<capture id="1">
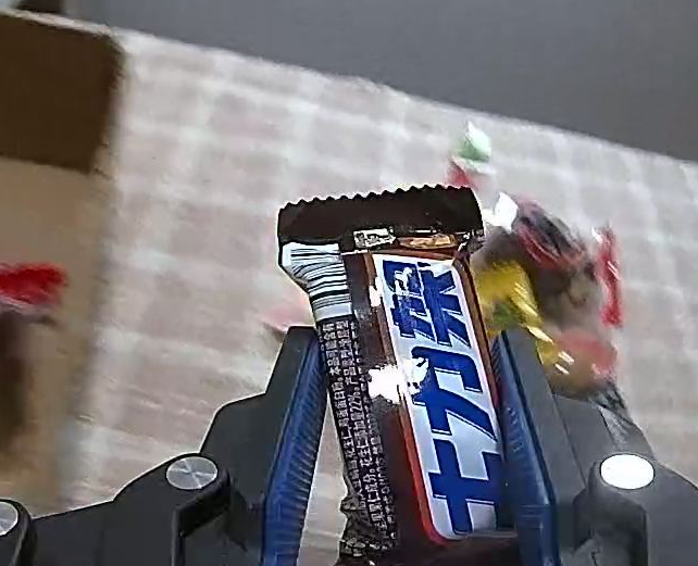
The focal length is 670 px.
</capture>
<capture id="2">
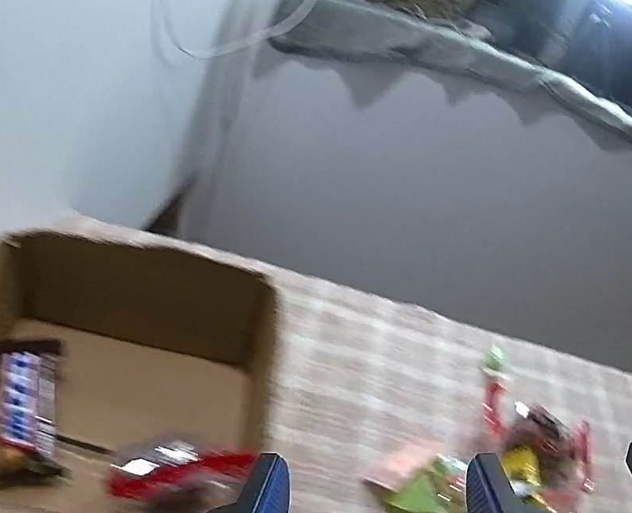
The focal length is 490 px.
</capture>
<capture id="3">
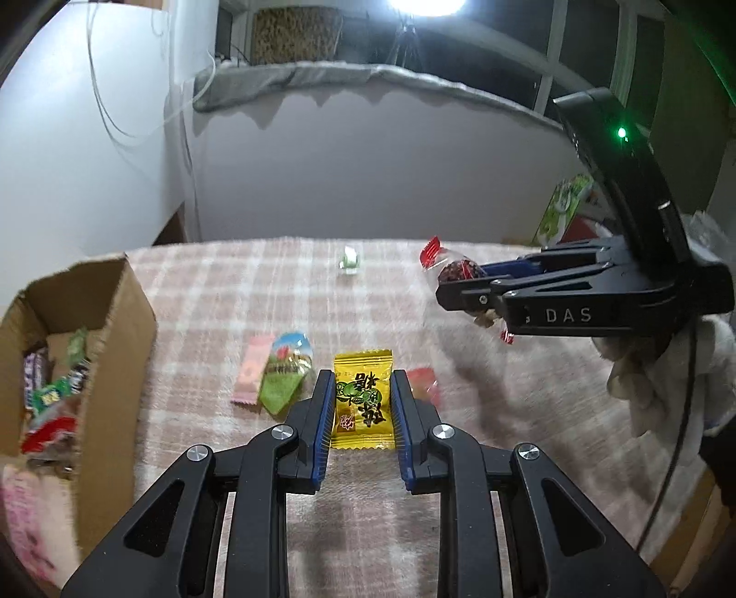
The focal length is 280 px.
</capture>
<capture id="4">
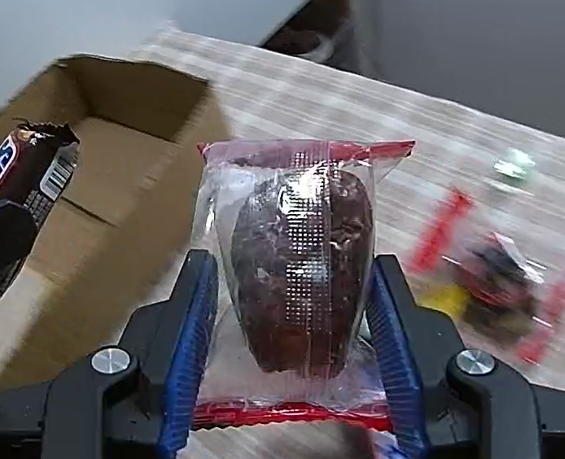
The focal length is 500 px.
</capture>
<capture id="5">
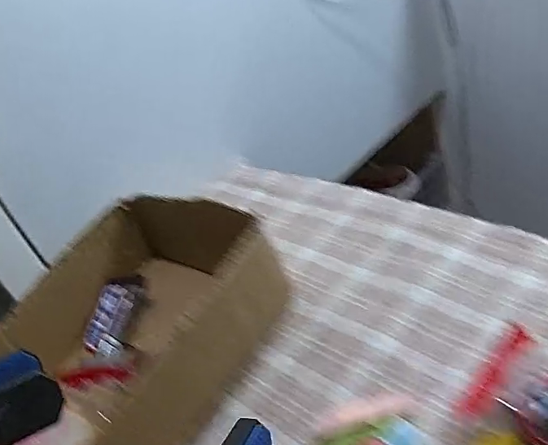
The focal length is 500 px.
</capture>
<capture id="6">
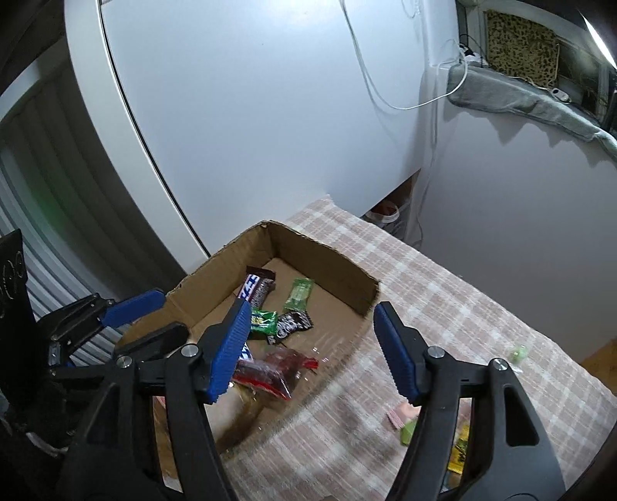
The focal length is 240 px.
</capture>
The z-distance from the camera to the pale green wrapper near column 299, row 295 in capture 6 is 25.7 centimeters.
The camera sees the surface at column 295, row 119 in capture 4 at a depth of 34.5 centimeters.
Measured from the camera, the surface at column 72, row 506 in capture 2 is 17.7 centimeters away.
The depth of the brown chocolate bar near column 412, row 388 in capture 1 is 10.8 centimeters.
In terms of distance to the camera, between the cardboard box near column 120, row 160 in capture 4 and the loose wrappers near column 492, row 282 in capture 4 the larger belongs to the cardboard box.
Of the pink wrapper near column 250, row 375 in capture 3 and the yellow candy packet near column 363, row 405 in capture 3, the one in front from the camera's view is the yellow candy packet.
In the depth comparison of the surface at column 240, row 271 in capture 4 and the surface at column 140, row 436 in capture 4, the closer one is the surface at column 140, row 436 in capture 4.
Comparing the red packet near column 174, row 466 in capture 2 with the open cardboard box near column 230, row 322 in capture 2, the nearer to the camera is the red packet.
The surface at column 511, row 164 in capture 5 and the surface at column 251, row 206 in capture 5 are 52.5 centimeters apart.
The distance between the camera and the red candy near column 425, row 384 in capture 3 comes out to 17.0 centimeters.
